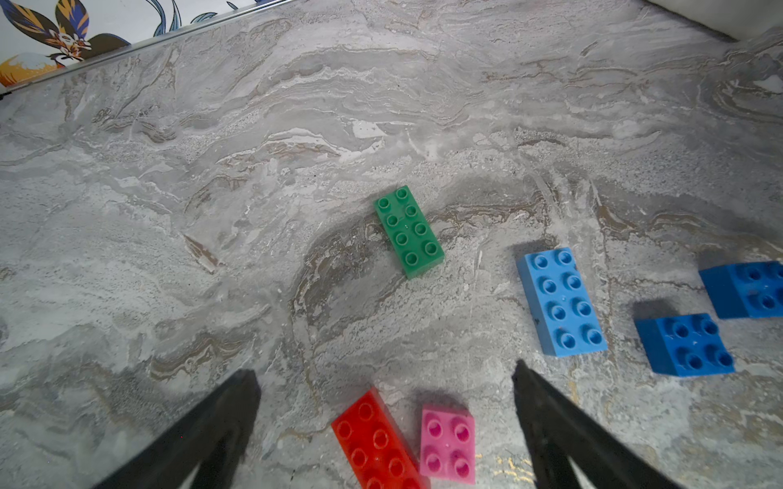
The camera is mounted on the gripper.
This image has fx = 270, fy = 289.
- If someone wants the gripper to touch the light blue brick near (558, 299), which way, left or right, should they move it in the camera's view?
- right
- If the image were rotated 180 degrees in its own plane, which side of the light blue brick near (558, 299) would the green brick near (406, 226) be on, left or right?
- right
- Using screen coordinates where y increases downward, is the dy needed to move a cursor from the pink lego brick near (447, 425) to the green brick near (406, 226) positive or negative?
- negative
